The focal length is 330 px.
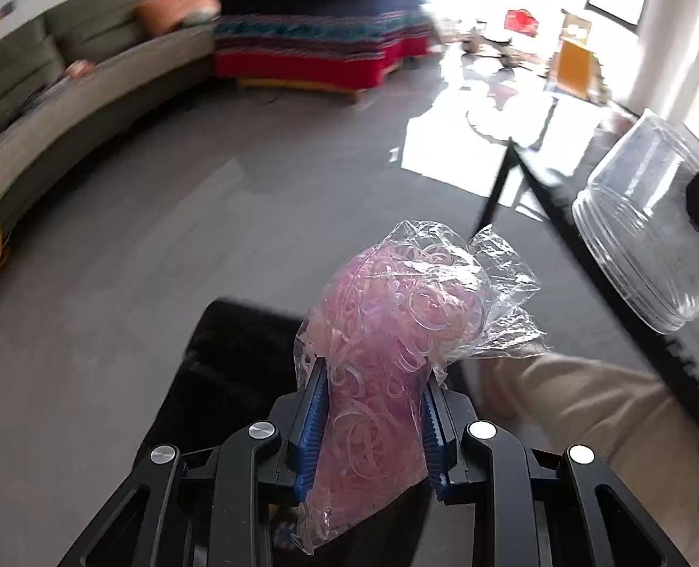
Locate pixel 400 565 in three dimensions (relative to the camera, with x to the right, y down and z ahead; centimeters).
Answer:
(4.4, 27.9, 23.5)

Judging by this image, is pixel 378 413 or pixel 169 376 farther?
pixel 169 376

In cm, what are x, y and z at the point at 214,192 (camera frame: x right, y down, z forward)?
(-40.0, -26.9, 89.6)

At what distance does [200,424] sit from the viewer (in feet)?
1.154

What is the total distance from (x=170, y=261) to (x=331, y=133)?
2.382 feet

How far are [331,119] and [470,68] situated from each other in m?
1.590

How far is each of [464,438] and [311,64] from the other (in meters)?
1.481

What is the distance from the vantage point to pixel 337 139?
1.088 metres

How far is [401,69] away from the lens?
1715 mm

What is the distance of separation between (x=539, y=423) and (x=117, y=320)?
0.858m

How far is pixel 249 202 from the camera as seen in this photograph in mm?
864

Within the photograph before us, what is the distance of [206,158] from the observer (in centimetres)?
102.3

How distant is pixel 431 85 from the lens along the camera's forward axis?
5.102ft

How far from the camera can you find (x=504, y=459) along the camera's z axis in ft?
0.197

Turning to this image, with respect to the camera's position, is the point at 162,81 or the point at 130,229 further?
the point at 162,81

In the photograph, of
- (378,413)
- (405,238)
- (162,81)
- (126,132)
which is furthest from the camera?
(126,132)

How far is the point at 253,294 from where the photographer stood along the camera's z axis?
0.678 meters

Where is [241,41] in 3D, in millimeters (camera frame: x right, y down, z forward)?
(-508, -1097, 1141)

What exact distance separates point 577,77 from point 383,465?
9.633 feet

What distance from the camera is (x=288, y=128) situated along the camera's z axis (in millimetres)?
1142

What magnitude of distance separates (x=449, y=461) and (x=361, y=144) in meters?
1.124

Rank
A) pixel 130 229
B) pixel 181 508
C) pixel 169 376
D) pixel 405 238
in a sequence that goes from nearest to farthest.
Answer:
1. pixel 181 508
2. pixel 405 238
3. pixel 169 376
4. pixel 130 229

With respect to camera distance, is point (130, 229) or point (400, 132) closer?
point (130, 229)
